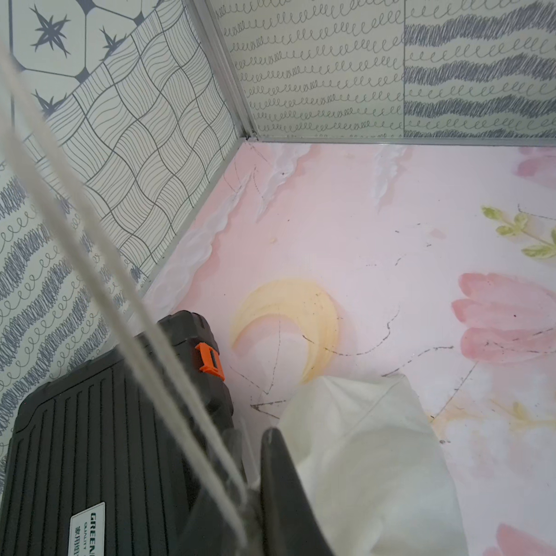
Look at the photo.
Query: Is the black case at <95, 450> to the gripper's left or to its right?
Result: Should be left.
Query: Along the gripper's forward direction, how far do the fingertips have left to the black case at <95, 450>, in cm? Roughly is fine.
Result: The black case at <95, 450> is 16 cm ahead.
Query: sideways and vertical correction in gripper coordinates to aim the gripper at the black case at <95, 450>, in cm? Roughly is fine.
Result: You'd move 17 cm to the left and 23 cm down.
